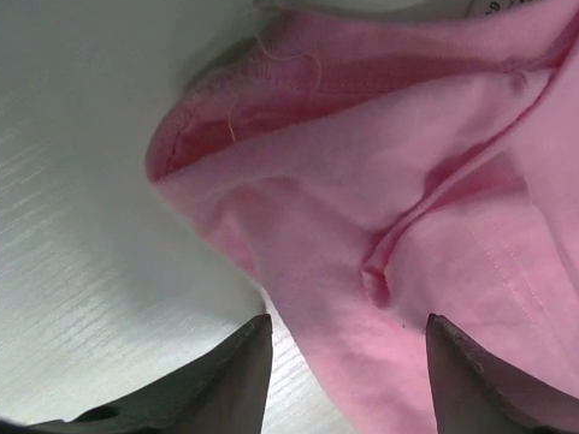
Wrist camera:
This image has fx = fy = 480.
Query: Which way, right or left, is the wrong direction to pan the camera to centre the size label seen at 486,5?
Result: left
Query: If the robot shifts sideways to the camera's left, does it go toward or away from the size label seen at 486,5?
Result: away from
